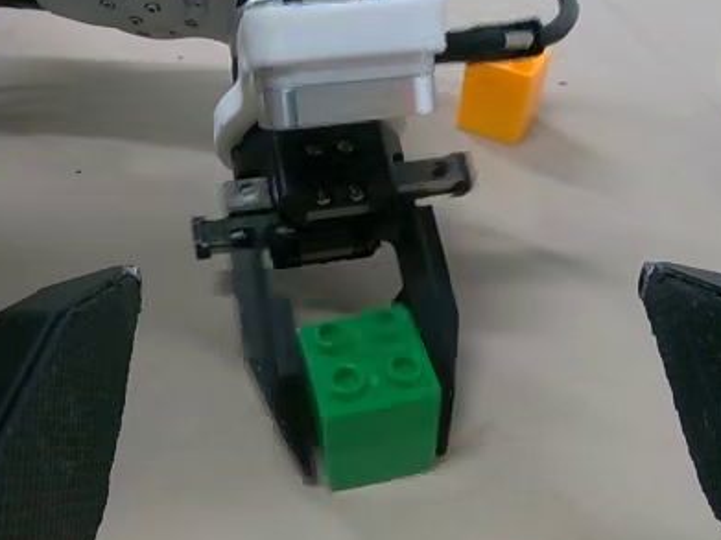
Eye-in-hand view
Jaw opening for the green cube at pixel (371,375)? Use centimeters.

Probably around 3.1 cm.

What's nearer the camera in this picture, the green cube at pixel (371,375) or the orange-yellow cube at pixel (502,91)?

The green cube is the nearer one.

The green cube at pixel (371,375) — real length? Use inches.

My estimate is 1.8 in.

